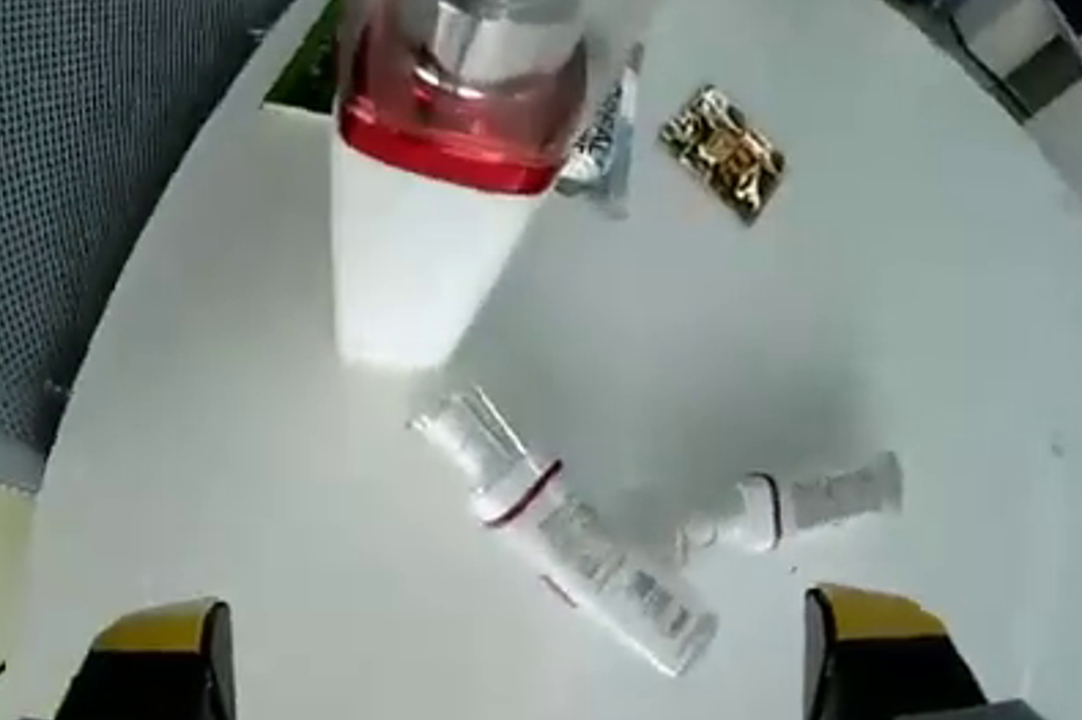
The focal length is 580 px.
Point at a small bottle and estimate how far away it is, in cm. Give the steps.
Location: (521, 499)
Opposite edges: (533, 562), (587, 504)
Span in the image = sqrt((587 - 533)^2 + (562 - 504)^2) = 79 px
True span ≈ 2.4 cm
Distance = focal length * true span / span in the image = 580 * 2.4 / 79 = 17.6 cm
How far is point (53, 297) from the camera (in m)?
0.16
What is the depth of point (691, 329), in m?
0.23
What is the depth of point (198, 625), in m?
0.08
